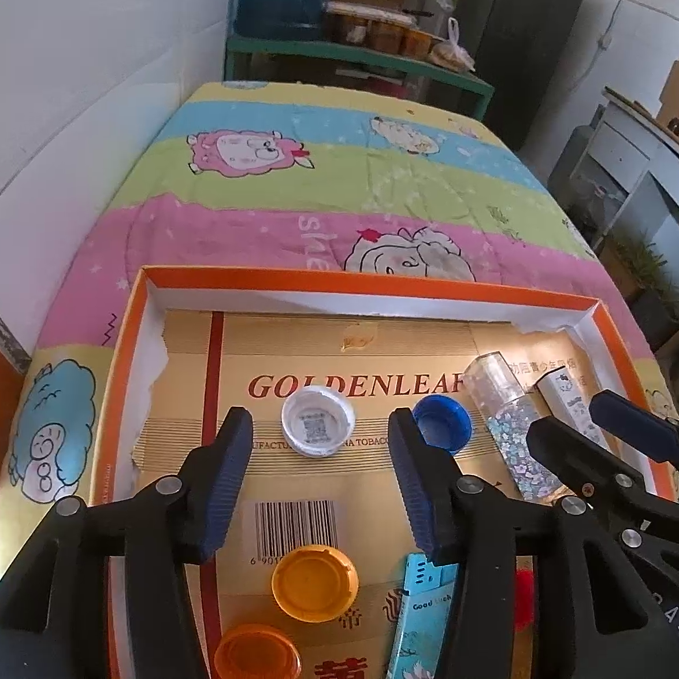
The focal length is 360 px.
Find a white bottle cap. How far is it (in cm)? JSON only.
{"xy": [318, 419], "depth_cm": 14.4}
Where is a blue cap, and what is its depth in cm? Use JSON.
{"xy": [443, 422], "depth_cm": 15.6}
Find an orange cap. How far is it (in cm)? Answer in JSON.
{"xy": [315, 581], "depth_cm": 10.4}
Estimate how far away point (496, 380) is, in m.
0.164
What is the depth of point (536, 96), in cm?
158.5
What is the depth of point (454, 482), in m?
0.078
